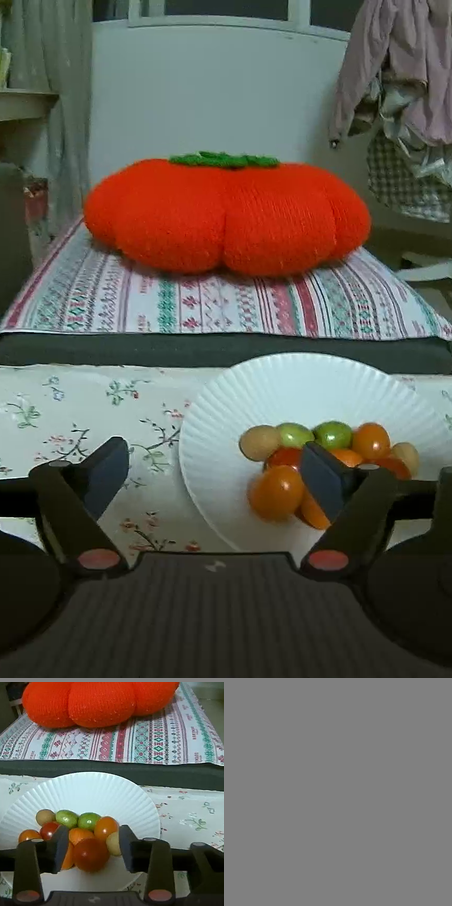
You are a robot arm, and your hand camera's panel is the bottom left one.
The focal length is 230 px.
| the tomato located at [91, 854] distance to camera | 9.2 inches |
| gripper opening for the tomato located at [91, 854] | 1.6 inches |
